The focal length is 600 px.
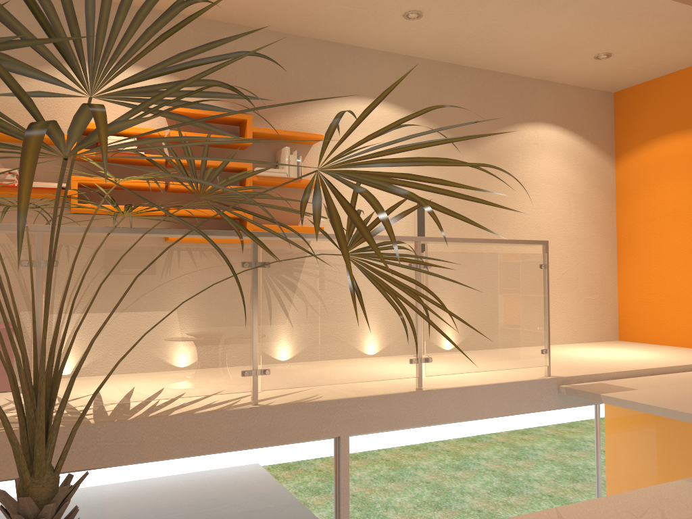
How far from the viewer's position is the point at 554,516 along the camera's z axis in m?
2.51

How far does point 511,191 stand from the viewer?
5674mm

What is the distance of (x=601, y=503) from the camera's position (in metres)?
2.65

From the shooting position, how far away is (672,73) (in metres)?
5.70

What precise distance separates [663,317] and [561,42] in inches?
110

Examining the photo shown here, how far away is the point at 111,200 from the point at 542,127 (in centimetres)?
435

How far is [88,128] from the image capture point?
391 cm

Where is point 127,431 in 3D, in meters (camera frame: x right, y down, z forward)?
(-1.01, 0.80, 2.78)

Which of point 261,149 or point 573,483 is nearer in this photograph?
point 573,483

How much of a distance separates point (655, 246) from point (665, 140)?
102 cm

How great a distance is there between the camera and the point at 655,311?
5836 millimetres

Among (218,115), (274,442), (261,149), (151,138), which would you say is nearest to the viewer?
(151,138)

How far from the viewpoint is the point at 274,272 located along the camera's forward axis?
314 cm

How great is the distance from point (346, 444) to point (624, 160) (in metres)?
4.57

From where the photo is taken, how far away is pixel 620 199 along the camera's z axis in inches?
245

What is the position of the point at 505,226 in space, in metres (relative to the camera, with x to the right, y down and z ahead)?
(1.49, -0.31, 5.62)

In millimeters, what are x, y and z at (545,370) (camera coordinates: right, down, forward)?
(1322, 736, 3967)

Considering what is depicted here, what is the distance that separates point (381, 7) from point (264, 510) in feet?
11.2

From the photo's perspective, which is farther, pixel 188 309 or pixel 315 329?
pixel 315 329

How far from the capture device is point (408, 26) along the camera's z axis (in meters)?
4.62

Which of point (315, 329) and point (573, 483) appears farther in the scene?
point (573, 483)

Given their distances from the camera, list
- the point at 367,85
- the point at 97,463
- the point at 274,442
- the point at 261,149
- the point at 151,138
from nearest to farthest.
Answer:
the point at 151,138, the point at 97,463, the point at 274,442, the point at 261,149, the point at 367,85

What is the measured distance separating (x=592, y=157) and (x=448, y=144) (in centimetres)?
178
